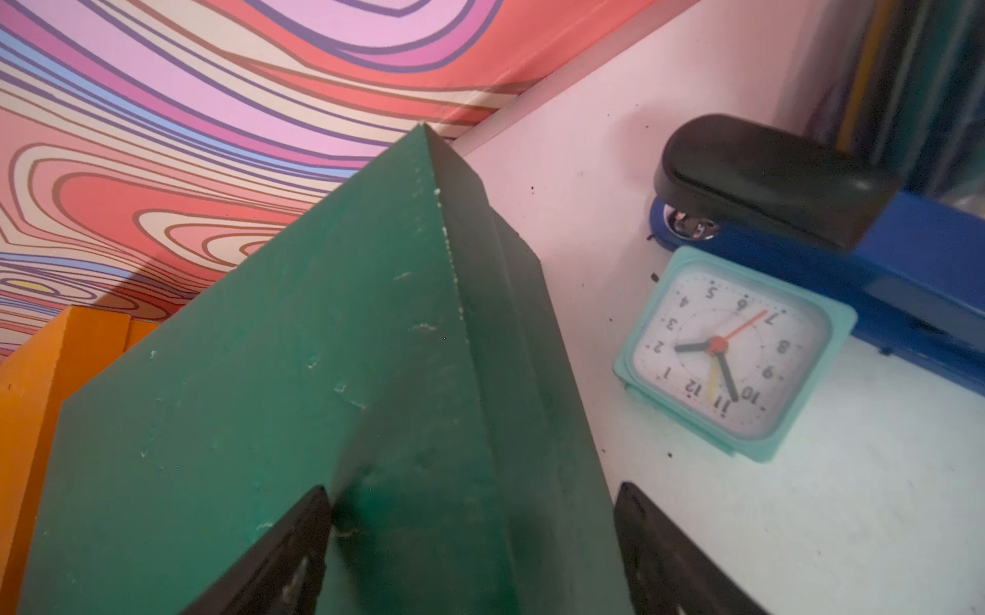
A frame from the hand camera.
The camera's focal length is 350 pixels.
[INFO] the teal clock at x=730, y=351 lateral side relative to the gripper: Right.
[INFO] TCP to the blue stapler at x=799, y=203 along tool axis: 5 centimetres.
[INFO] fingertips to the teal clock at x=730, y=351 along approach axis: 5 centimetres.
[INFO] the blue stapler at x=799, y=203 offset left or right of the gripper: Right by 10 centimetres.
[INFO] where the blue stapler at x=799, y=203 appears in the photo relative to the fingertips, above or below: Above.
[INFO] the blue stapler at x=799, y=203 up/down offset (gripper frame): Up by 7 centimetres.
